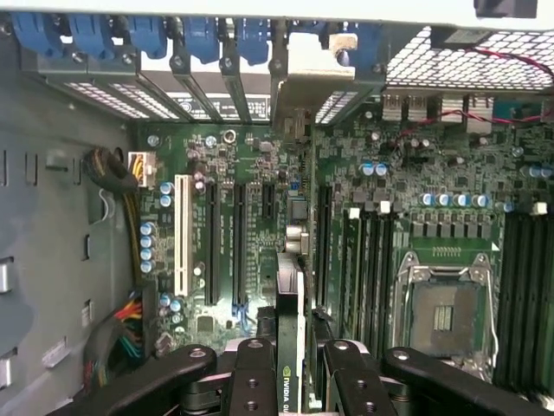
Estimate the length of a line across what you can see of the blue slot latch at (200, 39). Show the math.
Physical span: about 1.2 cm
Edges: (185, 42), (217, 37)
Span in the image = sqrt((217 - 185)^2 + (42 - 37)^2) = 32 px
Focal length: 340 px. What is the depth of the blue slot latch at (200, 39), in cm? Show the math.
Distance from the camera = focal length * physical span / span in the image = 340 * 1.2 / 32 = 12.8 cm
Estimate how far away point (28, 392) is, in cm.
14.8
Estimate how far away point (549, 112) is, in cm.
22.9
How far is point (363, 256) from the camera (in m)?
0.254
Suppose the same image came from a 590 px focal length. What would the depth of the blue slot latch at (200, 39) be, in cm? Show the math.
Distance from the camera = focal length * physical span / span in the image = 590 * 1.2 / 32 = 22.1 cm
